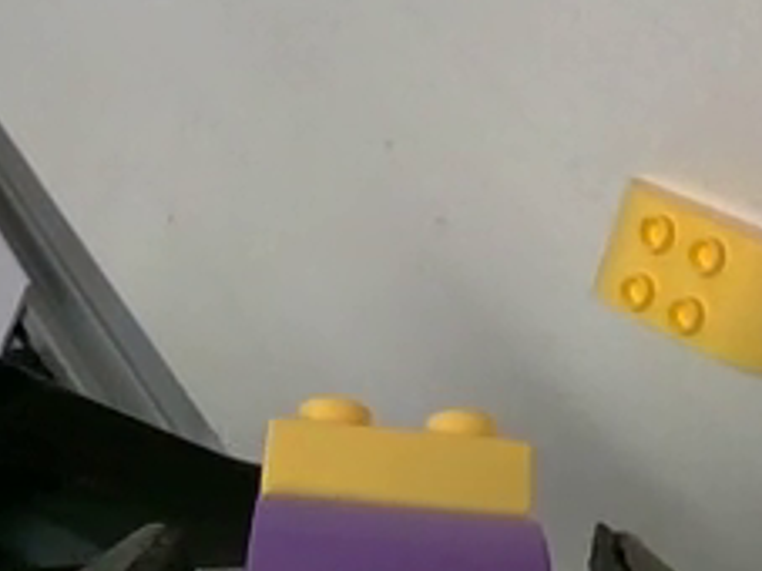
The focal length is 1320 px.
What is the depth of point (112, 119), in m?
0.531
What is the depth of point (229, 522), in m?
0.209
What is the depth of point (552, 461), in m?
0.393
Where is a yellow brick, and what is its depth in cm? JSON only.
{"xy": [706, 277], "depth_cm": 33.1}
